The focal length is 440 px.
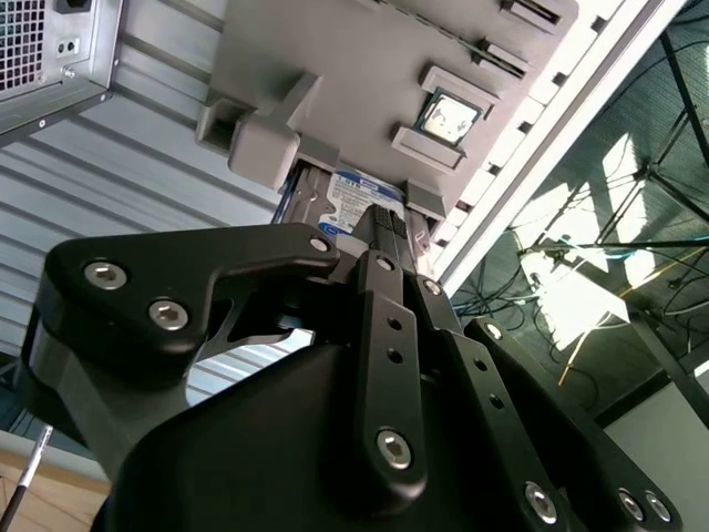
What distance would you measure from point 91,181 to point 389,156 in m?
0.266

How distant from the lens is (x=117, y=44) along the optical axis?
325 millimetres

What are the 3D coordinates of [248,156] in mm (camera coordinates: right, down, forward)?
(-51, -53, 215)

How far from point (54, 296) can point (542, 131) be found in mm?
354

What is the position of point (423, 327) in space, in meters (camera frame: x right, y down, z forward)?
(0.018, 0.016, 0.113)

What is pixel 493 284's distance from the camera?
141.4 centimetres

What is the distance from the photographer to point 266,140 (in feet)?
0.689

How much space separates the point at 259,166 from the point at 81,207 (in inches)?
11.00

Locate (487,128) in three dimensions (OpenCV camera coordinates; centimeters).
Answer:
(10.4, -10.5, 33.6)

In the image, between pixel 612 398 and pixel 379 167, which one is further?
pixel 612 398

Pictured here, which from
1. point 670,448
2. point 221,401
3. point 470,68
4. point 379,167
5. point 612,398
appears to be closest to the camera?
point 221,401

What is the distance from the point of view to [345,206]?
29.6cm

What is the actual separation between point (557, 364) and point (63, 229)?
62.93 inches

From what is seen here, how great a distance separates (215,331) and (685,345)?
1.835 m

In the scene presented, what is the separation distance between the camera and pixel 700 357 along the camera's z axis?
1101mm

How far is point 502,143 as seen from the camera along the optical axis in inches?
13.71

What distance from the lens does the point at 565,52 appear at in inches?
12.20

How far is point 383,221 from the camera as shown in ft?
0.529

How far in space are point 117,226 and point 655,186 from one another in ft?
4.366

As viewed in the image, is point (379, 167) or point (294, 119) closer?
point (294, 119)

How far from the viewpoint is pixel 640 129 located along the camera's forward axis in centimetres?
112.6

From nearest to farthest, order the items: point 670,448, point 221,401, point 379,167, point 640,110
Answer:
point 221,401, point 379,167, point 640,110, point 670,448

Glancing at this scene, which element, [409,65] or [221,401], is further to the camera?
[409,65]
